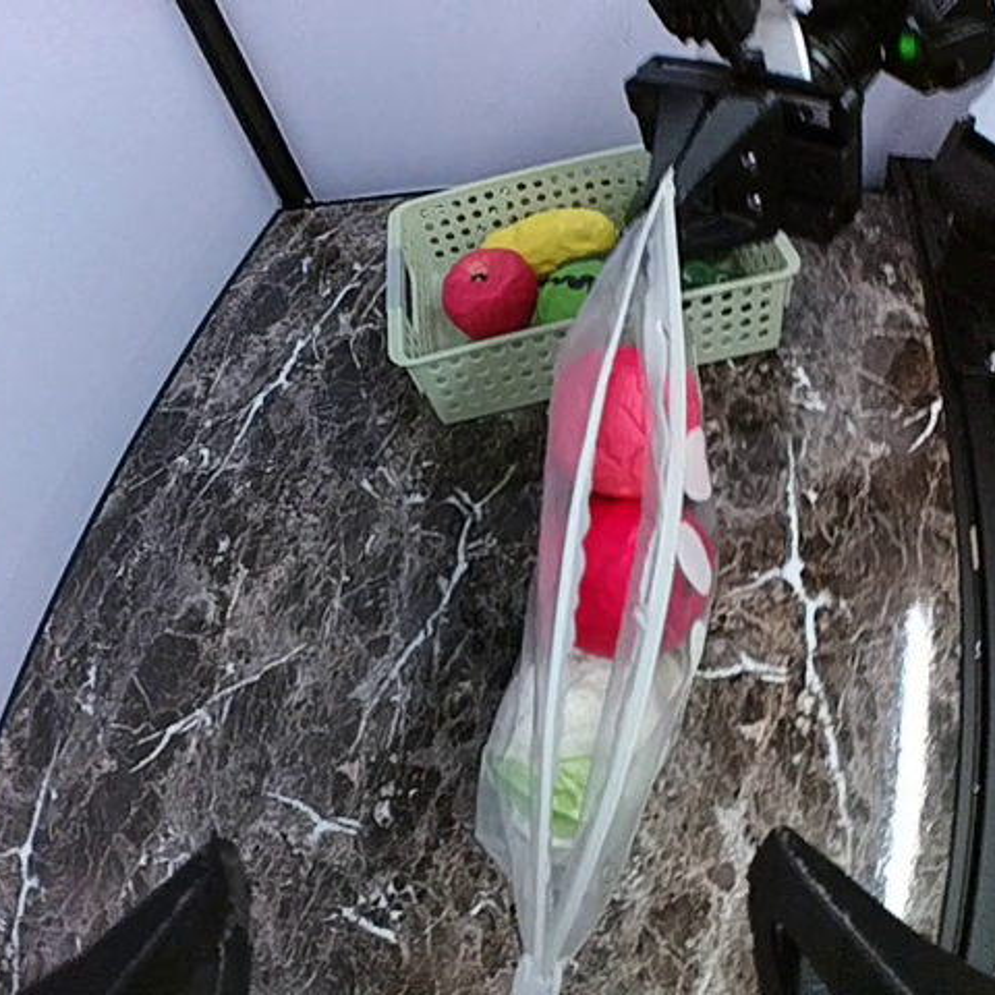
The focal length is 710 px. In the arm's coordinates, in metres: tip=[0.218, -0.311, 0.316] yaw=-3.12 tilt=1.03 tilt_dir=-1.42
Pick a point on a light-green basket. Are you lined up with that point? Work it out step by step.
Light-green basket: at (465, 353)
Where the gripper would land if lowered vertically: (626, 909)
Offset right in the picture ≈ -0.068 m
Offset up in the picture ≈ 0.340 m
Picture right, in the arm's axes = (cos(yaw), sin(yaw)) = (cos(-3.12), sin(-3.12)) = (-1.000, -0.022)
Picture up, in the arm's axes = (-sin(yaw), cos(yaw)) = (0.022, -1.000)
Move = offset right × picture right + offset up × picture up = -0.068 × (-1.000, -0.022) + 0.340 × (0.022, -1.000) = (0.075, -0.339) m
Target = tip + move = (0.218, -0.311) + (0.075, -0.339) = (0.293, -0.650) m
Length of the move = √(0.075² + (-0.339)²) = 0.347 m
Lined up (within 0.02 m)? 0.347 ≥ 0.02, so no
